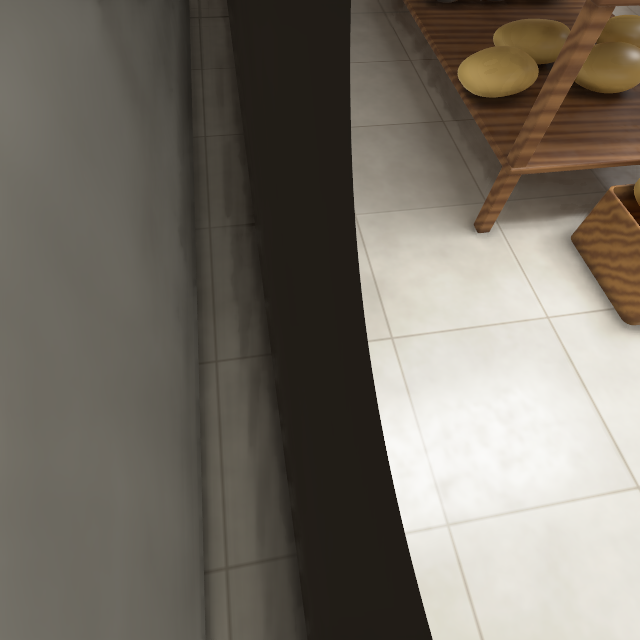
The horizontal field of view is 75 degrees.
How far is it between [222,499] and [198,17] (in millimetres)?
2358

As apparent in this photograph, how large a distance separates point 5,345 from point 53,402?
3.13 inches

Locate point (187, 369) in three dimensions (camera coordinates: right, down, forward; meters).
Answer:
(-0.313, 0.117, 0.981)

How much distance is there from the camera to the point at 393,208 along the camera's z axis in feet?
4.90

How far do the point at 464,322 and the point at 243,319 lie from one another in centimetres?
66.1

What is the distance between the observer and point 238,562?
90.1cm

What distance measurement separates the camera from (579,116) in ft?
4.49

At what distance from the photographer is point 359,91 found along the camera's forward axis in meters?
1.88

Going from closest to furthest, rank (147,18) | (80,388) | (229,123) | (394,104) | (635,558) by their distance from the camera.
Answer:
(80,388) < (635,558) < (147,18) < (229,123) < (394,104)

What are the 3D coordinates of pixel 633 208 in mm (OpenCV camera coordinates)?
(1042, -370, 1382)

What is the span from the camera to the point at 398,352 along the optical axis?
118.9cm

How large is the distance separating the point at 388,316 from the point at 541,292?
1.678 feet

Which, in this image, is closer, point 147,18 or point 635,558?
point 635,558

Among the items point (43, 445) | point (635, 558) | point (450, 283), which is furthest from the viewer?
point (450, 283)

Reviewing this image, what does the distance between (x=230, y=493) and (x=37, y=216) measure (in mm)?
775

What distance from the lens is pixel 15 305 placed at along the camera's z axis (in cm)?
33.3

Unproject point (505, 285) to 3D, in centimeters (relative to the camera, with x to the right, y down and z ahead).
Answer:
(59.5, -11.1, 133.4)

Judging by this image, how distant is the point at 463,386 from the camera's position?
45.00 inches

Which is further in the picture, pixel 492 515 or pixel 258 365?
pixel 258 365

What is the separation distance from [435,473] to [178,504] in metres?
0.60

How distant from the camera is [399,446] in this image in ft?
3.44

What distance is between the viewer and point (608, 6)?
0.87 meters
